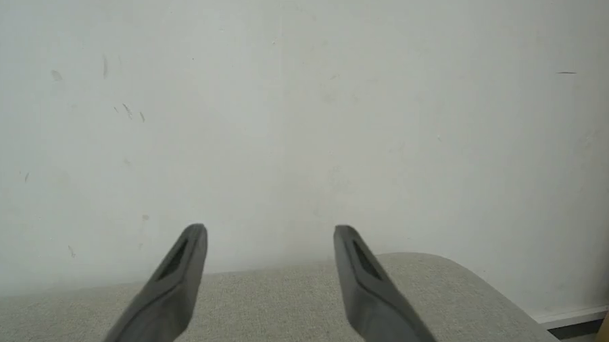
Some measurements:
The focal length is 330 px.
Estimate how far from the lens the spot at pixel (310,62) is. In centimetres, please.
46.7 centimetres
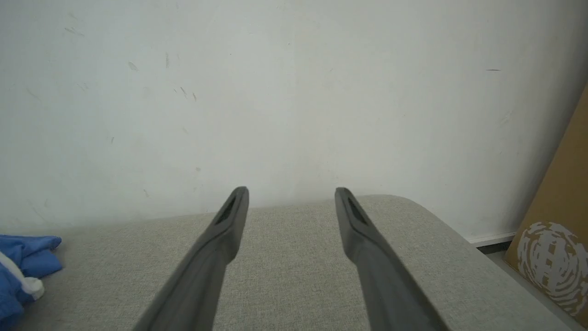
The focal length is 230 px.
Estimate how far from the lens the spot at pixel (378,140) is. In centimetres, please.
52.2 centimetres
